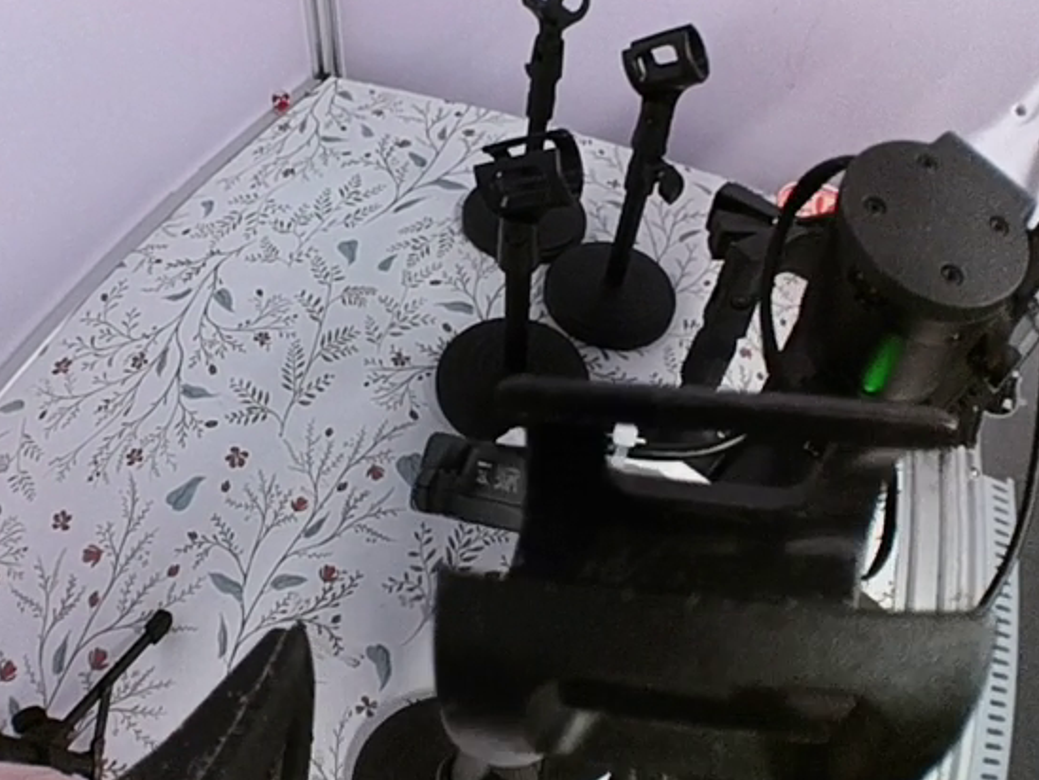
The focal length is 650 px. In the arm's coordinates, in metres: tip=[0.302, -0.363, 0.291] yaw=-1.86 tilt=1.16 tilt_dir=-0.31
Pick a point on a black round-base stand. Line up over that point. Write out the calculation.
Black round-base stand: pixel (629, 315)
Spot straight below the gripper: (449, 758)
Offset right in the picture ≈ 0.138 m
Offset up in the picture ≈ 0.322 m
Picture right, in the arm's axes = (cos(yaw), sin(yaw)) = (cos(-1.86), sin(-1.86)) = (-0.285, -0.958)
Picture up, in the arm's axes = (-sin(yaw), cos(yaw)) = (0.958, -0.285)
Move = offset right · picture right + offset up · picture up = 0.138 · (-0.285, -0.958) + 0.322 · (0.958, -0.285) = (0.269, -0.224) m
Goal = tip + move = (0.302, -0.363) + (0.269, -0.224) = (0.571, -0.587) m
Length of the move = √(0.269² + (-0.224)²) = 0.350 m
Lined up already (within 0.02 m)? 0.350 ≥ 0.02, so no
